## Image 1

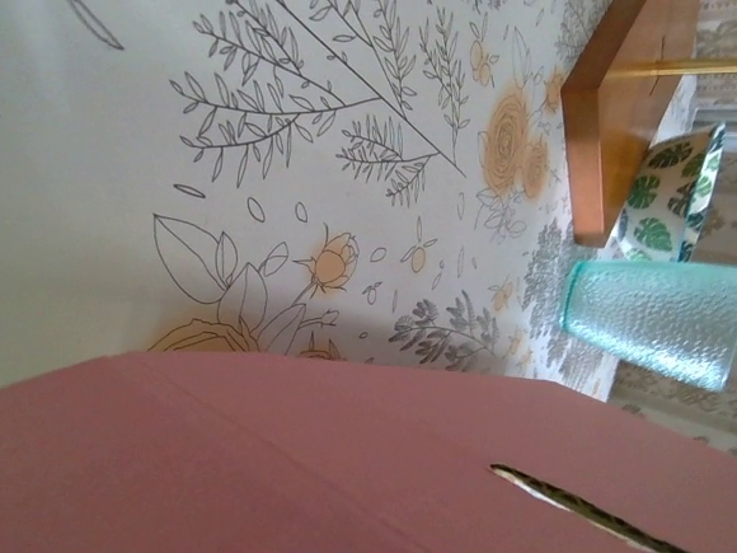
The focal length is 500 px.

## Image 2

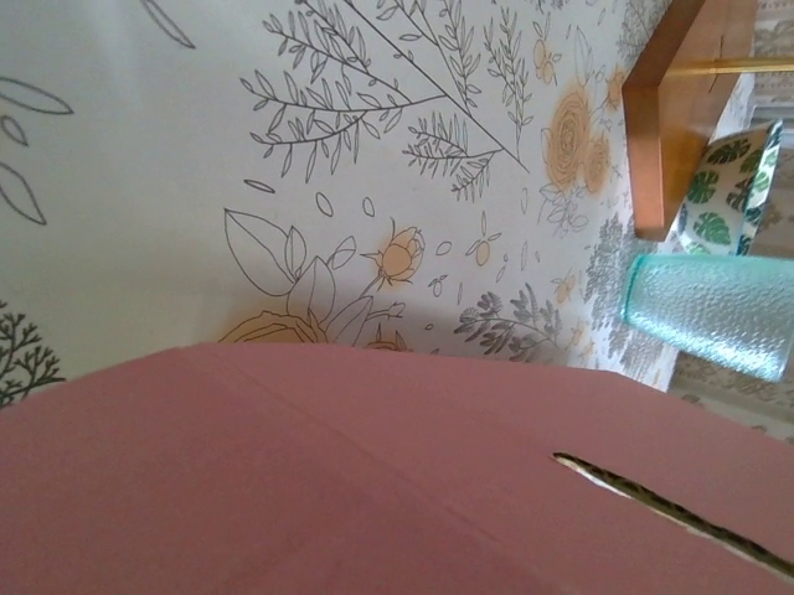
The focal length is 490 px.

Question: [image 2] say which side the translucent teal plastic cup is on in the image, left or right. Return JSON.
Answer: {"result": "right"}

